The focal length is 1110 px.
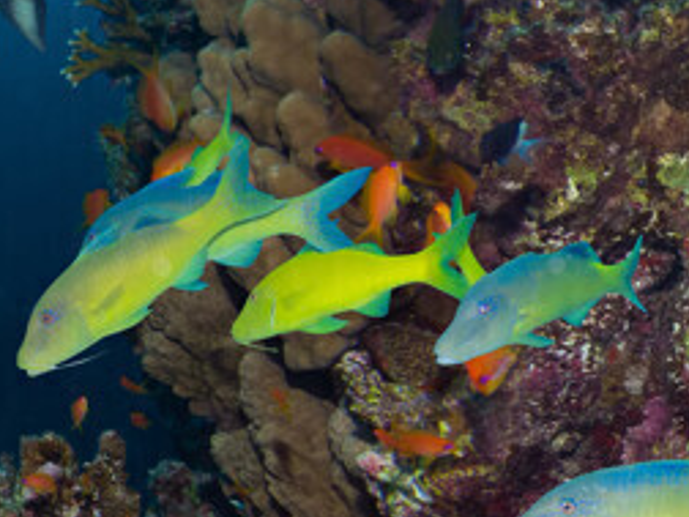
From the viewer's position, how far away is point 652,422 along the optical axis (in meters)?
4.31

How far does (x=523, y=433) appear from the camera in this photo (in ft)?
13.3

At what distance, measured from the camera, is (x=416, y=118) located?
5083 mm

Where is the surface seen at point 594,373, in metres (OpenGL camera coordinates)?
(0.96, -0.43, -4.16)

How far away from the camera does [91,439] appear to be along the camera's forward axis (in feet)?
46.3

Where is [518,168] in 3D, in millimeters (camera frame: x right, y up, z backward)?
(730, 369, -4549)

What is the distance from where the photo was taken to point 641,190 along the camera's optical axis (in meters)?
4.47

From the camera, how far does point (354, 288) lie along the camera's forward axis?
99.2 inches

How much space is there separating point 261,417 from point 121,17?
392 centimetres

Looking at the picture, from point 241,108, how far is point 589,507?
313 centimetres

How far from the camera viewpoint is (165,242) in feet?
7.22

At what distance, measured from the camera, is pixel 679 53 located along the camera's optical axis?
15.0 ft

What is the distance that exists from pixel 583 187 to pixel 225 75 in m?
1.95

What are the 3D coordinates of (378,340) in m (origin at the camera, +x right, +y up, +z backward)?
(0.15, -0.31, -4.24)

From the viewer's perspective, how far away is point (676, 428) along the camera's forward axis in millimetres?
4323
